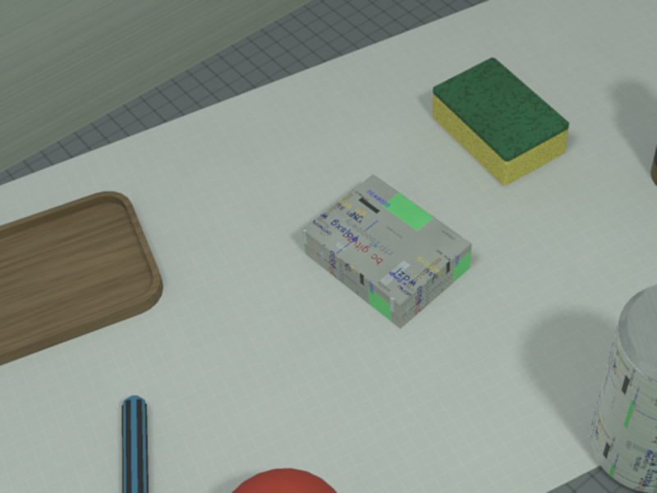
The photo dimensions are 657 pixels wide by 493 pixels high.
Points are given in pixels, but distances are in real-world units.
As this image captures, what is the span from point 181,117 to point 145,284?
164 mm

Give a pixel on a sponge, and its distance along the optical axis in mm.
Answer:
(499, 121), 774 mm

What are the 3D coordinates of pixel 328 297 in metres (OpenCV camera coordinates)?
(0.000, 0.034, 0.727)

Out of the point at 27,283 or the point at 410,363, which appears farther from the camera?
the point at 27,283

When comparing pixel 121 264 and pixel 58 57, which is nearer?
pixel 121 264

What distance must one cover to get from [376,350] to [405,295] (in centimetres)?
4.1

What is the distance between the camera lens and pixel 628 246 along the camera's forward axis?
73.8 cm

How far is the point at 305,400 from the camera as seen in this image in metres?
0.68

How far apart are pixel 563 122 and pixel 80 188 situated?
35.6 centimetres

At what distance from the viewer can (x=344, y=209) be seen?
0.74 metres

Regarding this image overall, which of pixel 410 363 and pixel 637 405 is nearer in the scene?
pixel 637 405

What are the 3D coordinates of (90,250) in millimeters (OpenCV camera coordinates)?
(-167, 3, 762)

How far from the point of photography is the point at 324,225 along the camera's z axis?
0.73 m

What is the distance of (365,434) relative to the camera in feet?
2.17

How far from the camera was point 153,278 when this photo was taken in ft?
2.44

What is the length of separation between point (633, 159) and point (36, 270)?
1.420ft

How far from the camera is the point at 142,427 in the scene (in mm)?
660

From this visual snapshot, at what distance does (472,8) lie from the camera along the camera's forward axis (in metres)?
0.90
